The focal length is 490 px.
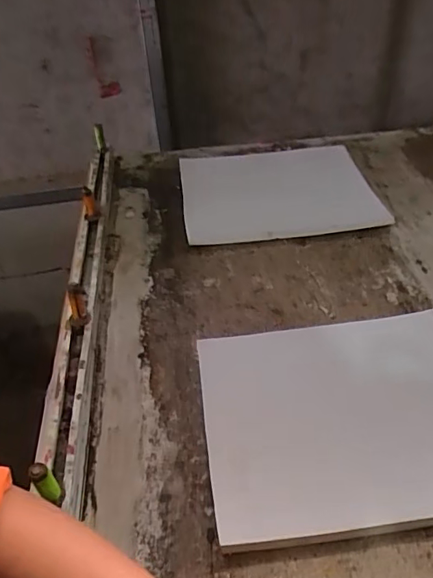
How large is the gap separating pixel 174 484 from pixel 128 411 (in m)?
0.09

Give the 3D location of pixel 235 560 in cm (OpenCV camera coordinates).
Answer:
(1.4, 20.0, 35.6)

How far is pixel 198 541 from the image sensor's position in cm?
36.9

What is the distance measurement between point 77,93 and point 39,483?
3.103 ft

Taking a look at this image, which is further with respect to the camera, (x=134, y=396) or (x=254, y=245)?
(x=254, y=245)

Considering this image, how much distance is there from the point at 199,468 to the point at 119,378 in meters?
0.13

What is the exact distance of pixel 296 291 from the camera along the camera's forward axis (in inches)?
22.26

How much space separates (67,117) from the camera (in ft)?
3.63

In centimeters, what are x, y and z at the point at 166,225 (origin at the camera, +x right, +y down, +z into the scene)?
(-6.9, -8.7, 67.3)

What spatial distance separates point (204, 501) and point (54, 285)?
0.97 m

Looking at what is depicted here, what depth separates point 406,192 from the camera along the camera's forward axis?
27.46 inches

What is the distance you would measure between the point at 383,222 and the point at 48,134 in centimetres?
83.0

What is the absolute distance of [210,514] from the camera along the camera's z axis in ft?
1.25

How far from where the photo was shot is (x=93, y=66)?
1.04 metres

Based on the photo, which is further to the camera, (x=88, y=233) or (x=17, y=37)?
(x=17, y=37)

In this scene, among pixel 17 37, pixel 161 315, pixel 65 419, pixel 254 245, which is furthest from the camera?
pixel 17 37

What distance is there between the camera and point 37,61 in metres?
1.04

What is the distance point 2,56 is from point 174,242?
0.69 m

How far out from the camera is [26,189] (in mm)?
1209

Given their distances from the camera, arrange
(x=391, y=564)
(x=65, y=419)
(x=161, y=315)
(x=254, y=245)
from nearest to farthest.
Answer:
(x=391, y=564) < (x=65, y=419) < (x=161, y=315) < (x=254, y=245)

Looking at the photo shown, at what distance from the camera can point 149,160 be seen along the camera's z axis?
31.48 inches

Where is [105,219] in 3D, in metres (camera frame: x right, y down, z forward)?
(-0.145, -0.091, 0.637)

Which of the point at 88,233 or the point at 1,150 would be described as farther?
the point at 1,150
